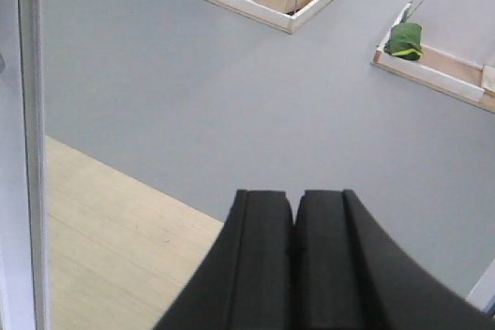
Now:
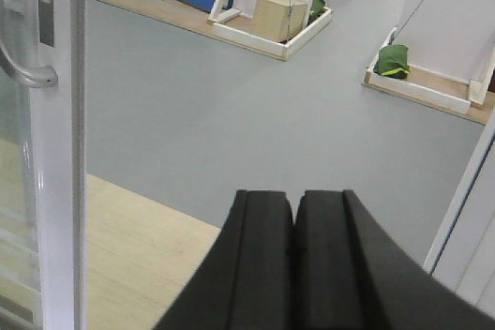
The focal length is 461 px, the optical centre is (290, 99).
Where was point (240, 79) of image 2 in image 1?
[242, 51]
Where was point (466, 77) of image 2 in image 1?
[480, 62]
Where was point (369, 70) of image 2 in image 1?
[380, 49]
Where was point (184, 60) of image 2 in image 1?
[183, 27]
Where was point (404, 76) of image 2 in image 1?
[416, 58]
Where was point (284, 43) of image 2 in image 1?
[291, 14]
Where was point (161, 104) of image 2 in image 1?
[156, 74]
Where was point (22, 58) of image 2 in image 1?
out of view
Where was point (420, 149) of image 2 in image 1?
[428, 138]
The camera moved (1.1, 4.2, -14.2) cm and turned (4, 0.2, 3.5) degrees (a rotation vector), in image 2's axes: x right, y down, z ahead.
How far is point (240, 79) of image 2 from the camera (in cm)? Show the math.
Same point in image 1: (242, 51)
Lens distortion: small
With the camera's turn undone = (242, 51) rotated by (-4, -0.2, -3.5) degrees = (239, 86)
Parallax in y = 86 - 79 = 7 px, too small to triangulate
Depth by eye: about 250.1 cm
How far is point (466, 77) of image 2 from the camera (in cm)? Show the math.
Same point in image 1: (480, 62)
Lens distortion: small
With the camera's turn undone = (480, 62) rotated by (-4, -0.2, -3.5) degrees = (476, 83)
Parallax in x = 476 - 466 = 10 px
Pixels from centre = 476 - 290 = 186 px
Depth = (focal length * move right - pixels from centre * move ahead) / parallax = (461 * 1.1 - 186 * (-14.2)) / 10 = (507.1 - (-2641.2)) / 10 = 3148.3 / 10 = 314.8 cm
